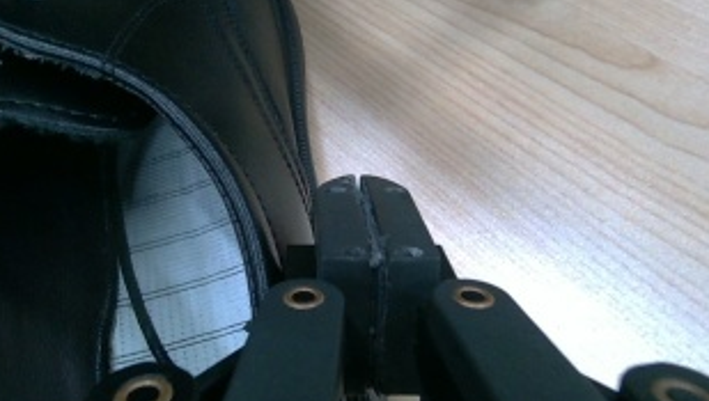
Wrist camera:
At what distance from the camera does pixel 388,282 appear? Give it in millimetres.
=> The depth is 79 millimeters.
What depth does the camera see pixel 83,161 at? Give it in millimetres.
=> I'd say 188 millimeters.
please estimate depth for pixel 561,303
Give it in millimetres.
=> It's 148 millimeters away.
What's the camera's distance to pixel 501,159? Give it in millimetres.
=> 162 millimeters or so.
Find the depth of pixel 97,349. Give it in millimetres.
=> Its depth is about 172 millimeters.
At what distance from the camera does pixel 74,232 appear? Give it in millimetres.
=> Looks like 183 millimeters.
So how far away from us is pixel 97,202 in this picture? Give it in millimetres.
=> 186 millimeters or so.
